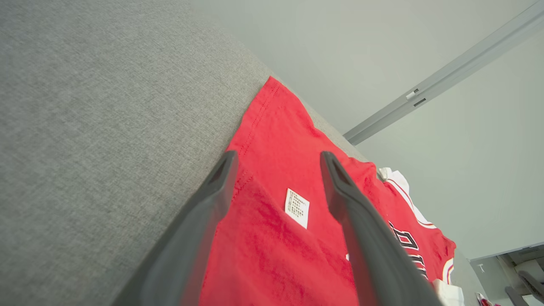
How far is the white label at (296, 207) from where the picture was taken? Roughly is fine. ~18 cm
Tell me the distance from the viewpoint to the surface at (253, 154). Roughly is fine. ~18 cm
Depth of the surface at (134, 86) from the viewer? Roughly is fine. ~15 cm
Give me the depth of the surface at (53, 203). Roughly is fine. ~9 cm
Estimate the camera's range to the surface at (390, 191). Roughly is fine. ~33 cm
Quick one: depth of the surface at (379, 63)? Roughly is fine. ~58 cm
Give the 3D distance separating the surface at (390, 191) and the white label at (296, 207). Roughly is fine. ~22 cm
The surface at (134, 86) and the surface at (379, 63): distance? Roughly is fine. ~61 cm
